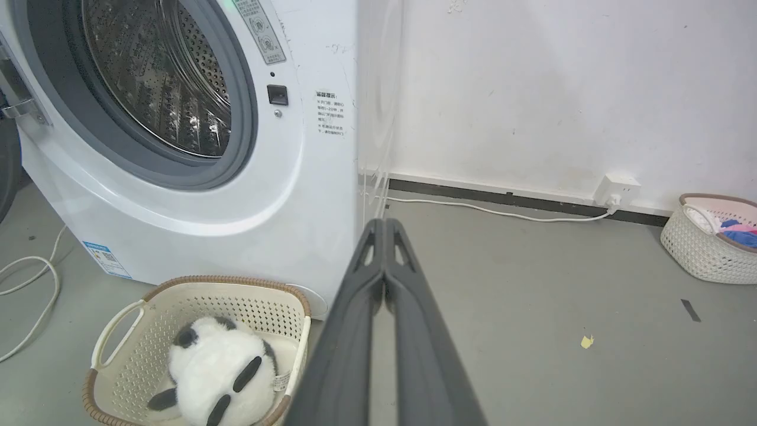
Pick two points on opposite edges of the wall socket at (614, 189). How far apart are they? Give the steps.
True size ≈ 11.3 cm
Edges: (597, 188), (638, 191)
Size in pixels = √((638 − 597)² + (191 − 188)²) = 41 px
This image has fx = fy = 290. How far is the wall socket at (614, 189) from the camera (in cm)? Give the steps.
Depth = focal length × true size / size in pixels = 290 × 11.3 / 41 = 79.9 cm
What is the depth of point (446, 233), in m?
0.854
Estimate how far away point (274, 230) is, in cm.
44.5
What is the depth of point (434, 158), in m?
0.897
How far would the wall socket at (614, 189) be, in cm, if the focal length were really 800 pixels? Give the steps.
Depth = focal length × true size / size in pixels = 800 × 11.3 / 41 = 220.5 cm
